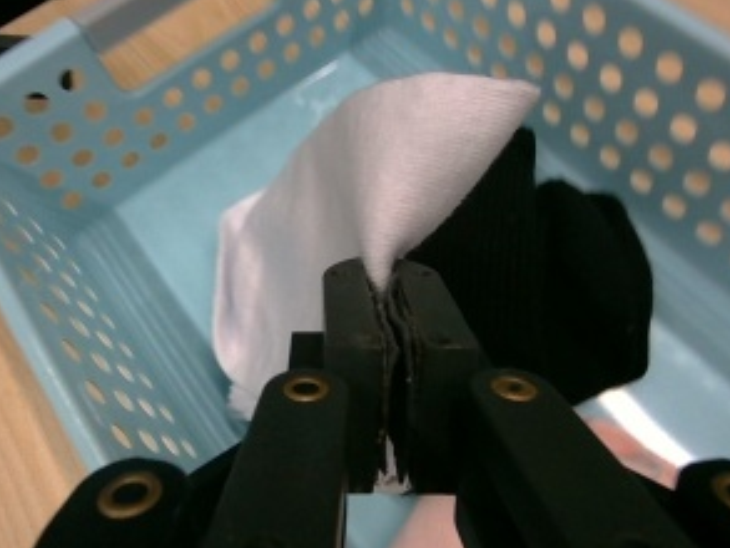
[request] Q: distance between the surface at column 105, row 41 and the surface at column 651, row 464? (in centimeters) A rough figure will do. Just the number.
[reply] 24
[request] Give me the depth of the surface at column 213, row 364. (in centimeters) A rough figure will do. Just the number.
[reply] 21
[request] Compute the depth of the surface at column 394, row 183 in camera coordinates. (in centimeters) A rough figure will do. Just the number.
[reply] 11
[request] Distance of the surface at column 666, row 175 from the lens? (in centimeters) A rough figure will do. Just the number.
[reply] 20
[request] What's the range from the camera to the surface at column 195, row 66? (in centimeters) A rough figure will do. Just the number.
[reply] 22
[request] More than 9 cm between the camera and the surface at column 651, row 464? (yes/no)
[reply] Yes
